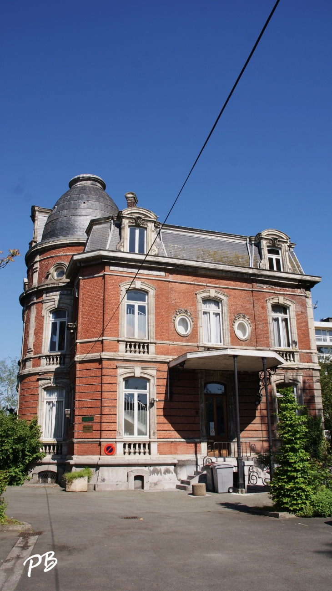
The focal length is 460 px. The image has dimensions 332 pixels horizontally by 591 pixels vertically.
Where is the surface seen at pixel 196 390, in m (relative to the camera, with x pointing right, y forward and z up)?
(1.30, 19.31, -4.03)

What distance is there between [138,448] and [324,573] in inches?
444

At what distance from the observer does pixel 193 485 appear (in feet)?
50.7

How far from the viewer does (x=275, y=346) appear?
2167 centimetres

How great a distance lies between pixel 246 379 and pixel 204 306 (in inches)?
146

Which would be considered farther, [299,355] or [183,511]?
[299,355]

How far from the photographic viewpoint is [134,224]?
20.6 meters

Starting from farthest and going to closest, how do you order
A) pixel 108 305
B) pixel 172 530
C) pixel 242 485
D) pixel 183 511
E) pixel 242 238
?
1. pixel 242 238
2. pixel 108 305
3. pixel 242 485
4. pixel 183 511
5. pixel 172 530

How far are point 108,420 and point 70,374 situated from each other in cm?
416

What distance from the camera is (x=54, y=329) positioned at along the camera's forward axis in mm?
22516

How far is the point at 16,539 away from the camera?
339 inches

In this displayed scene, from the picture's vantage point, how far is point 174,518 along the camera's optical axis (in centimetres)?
1150

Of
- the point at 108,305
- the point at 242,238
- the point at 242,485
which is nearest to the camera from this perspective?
the point at 242,485

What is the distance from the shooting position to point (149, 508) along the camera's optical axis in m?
13.2

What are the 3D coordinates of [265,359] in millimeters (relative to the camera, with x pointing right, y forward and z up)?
(3866, 17766, -2468)

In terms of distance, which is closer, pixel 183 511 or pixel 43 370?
pixel 183 511

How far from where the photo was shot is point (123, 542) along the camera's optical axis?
29.2 feet

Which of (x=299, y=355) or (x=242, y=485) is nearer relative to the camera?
(x=242, y=485)

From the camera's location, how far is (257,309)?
71.0 feet

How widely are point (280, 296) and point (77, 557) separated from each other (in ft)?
54.8

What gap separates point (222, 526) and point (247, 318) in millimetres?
11868

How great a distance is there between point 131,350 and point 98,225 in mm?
6218

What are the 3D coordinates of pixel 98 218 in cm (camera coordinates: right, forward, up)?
(-325, 2197, 371)
